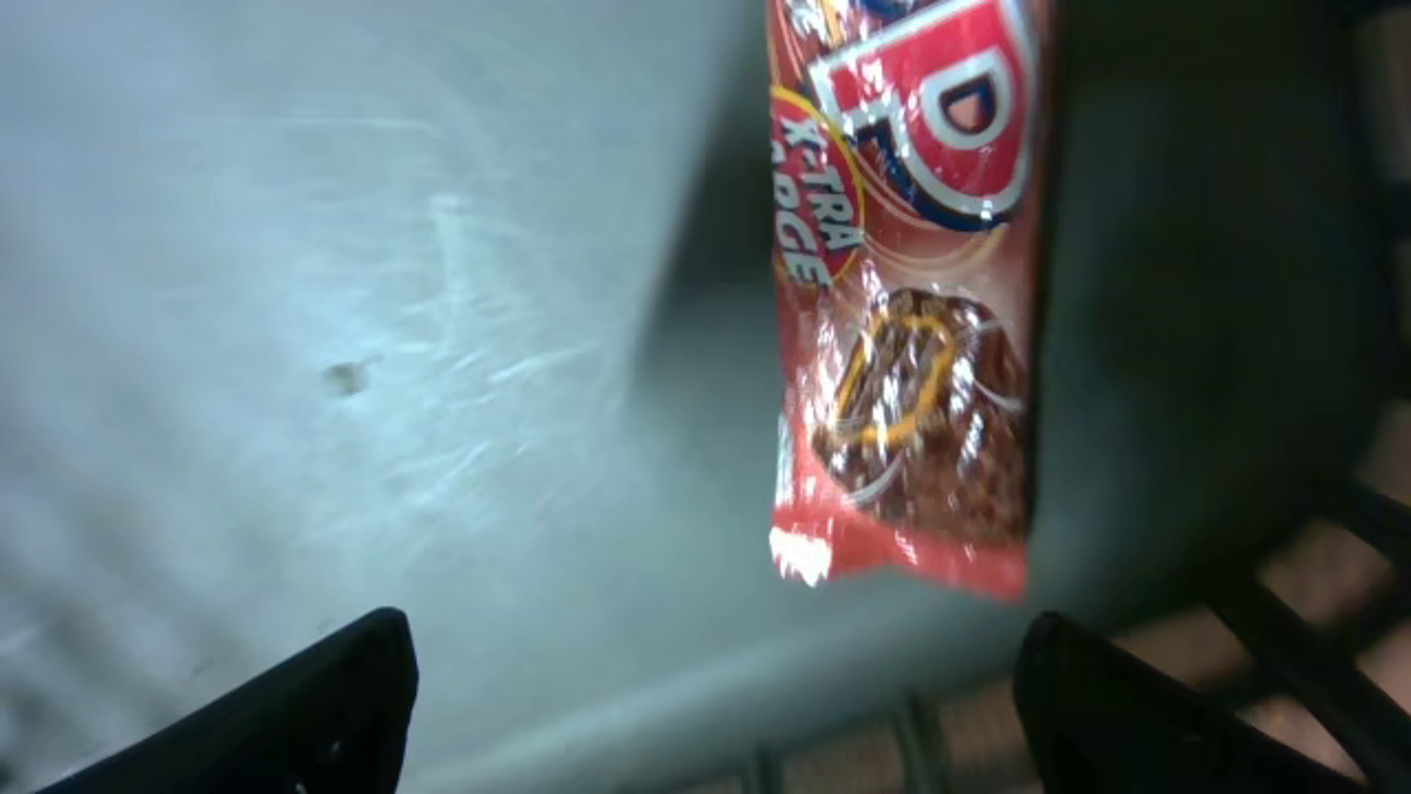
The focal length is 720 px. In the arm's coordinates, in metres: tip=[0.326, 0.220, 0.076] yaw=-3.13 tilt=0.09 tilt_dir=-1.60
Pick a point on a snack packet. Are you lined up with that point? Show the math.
Snack packet: at (909, 76)
Going straight down, the gripper lands at: (706, 465)
Error right in the picture ≈ 0.029 m
Error up in the picture ≈ 0.072 m
Picture right, in the arm's axes = (cos(yaw), sin(yaw)) = (cos(-3.13), sin(-3.13)) = (-1.000, -0.012)
Picture up, in the arm's axes = (-sin(yaw), cos(yaw)) = (0.012, -1.000)
Move = error right × picture right + error up × picture up = 0.029 × (-1.000, -0.012) + 0.072 × (0.012, -1.000) = (-0.028, -0.072) m
Goal = tip + move = (0.326, 0.220) + (-0.028, -0.072) = (0.298, 0.148) m
Distance to move = √((-0.028)² + (-0.072)²) = 0.077 m
Lined up (within 0.02 m)? 0.077 ≥ 0.02, so no
